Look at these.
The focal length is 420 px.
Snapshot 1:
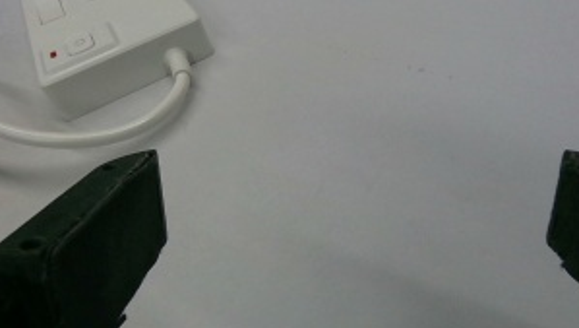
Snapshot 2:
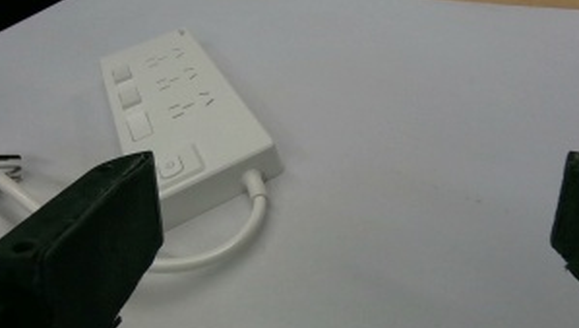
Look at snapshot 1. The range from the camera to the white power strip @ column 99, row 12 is 24.2 centimetres.
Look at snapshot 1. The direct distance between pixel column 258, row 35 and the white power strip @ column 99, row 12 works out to 9.1 centimetres.
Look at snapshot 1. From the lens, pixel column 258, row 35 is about 24.4 centimetres away.
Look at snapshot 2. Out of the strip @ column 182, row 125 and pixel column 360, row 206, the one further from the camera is the strip @ column 182, row 125.
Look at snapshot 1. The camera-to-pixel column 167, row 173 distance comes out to 18.8 centimetres.
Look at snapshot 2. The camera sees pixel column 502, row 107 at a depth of 26.9 centimetres.
